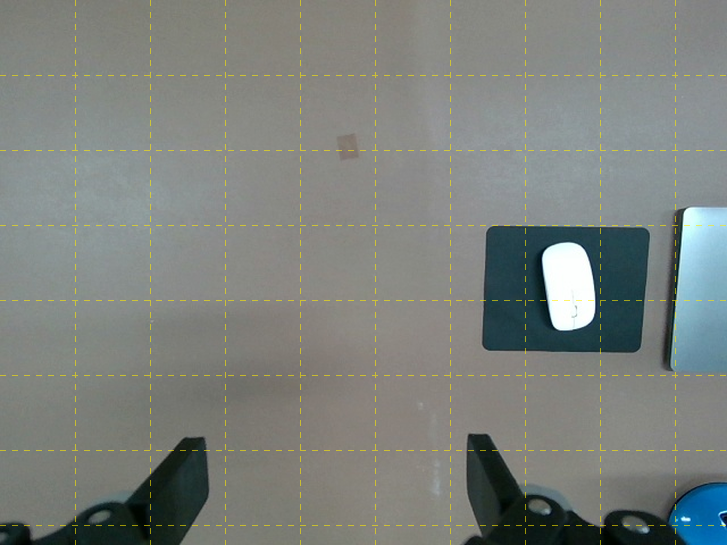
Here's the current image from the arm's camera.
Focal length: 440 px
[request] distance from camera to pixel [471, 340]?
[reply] 57.9 cm
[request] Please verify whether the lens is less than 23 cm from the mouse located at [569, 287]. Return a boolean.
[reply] False
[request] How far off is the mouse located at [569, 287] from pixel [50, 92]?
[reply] 70.0 cm
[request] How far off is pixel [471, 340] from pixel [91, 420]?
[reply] 53.6 cm
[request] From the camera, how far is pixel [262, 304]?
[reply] 58.1 cm
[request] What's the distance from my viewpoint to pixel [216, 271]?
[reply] 57.8 cm
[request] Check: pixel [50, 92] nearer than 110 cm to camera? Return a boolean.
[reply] True
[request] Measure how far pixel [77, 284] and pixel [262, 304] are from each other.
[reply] 25.2 cm
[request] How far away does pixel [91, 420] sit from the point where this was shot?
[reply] 60.8 cm
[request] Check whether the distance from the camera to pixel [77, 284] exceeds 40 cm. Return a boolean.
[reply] True
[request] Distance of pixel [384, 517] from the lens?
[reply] 61.2 cm
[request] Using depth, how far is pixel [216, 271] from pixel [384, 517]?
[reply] 41.0 cm
